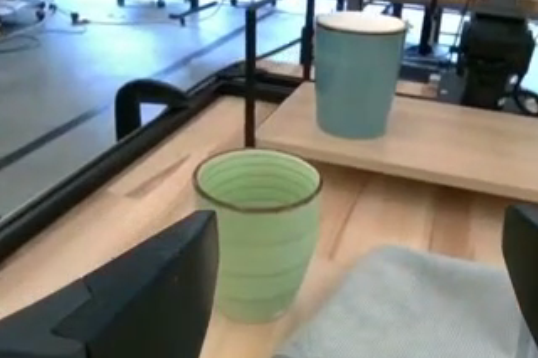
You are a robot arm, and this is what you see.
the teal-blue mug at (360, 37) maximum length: 130mm
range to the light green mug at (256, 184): 408mm
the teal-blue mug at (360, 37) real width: 83mm
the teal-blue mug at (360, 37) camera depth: 519mm
